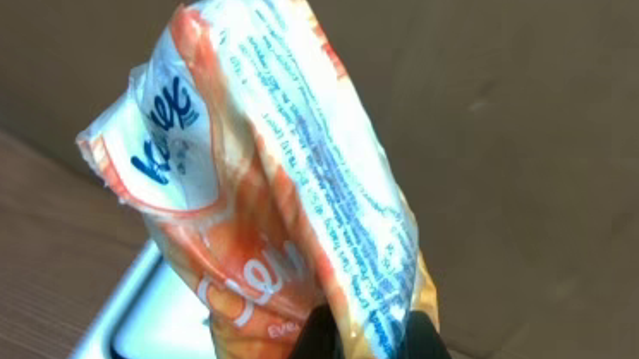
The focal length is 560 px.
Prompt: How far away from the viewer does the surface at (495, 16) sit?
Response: It's roughly 23.1 centimeters from the lens.

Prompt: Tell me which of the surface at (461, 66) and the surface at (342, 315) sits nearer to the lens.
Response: The surface at (342, 315) is in front.

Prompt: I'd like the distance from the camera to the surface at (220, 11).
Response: Approximately 9.3 centimeters.

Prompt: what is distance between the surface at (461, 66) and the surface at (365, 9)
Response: Straight line: 5.3 centimeters.

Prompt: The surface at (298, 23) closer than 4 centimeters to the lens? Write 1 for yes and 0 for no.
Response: 0

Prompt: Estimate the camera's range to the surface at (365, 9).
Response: That's 25.7 centimeters.

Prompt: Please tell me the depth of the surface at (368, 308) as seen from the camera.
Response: About 8.5 centimeters.

